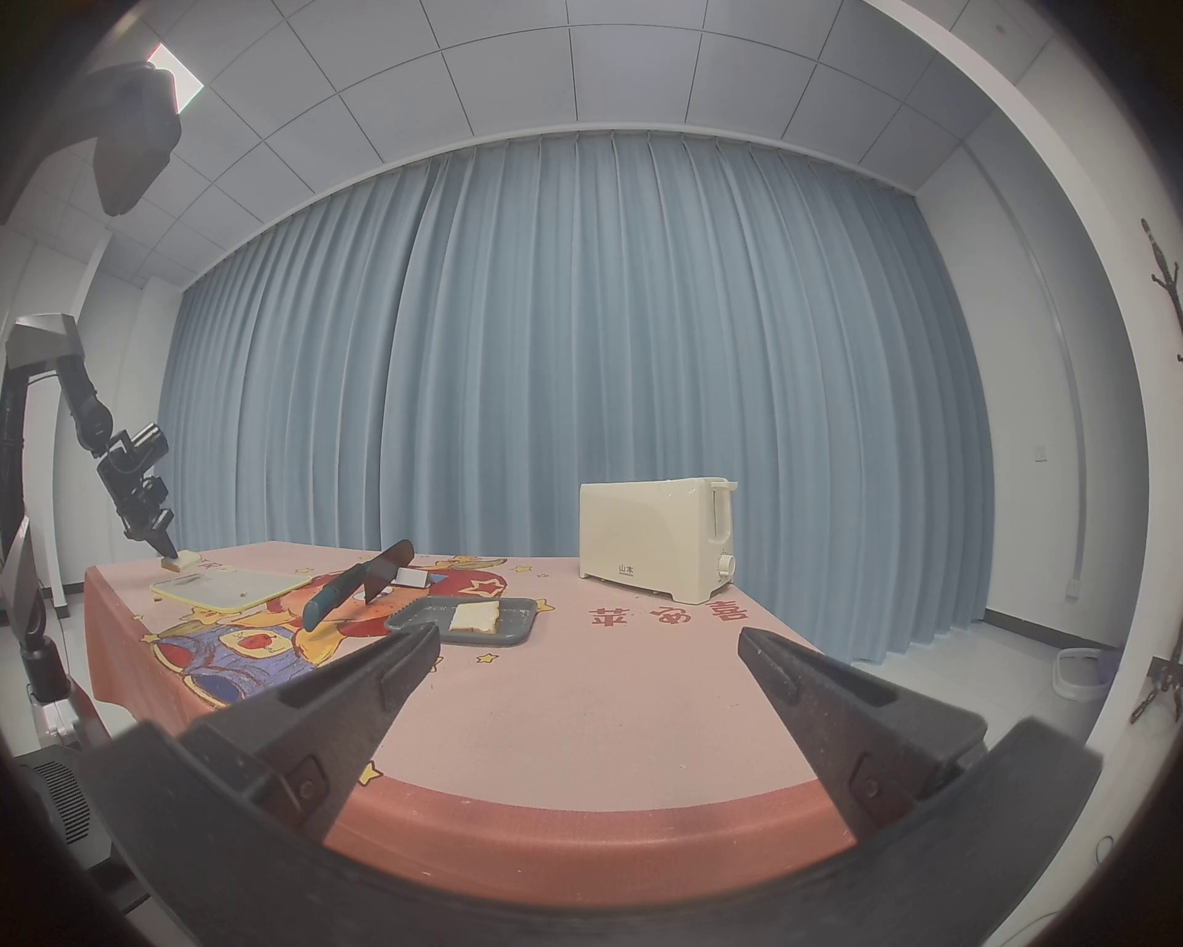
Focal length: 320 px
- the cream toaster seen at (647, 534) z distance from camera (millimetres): 430
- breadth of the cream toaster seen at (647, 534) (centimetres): 15
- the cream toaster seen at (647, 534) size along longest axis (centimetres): 24
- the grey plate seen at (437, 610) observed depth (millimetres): 362
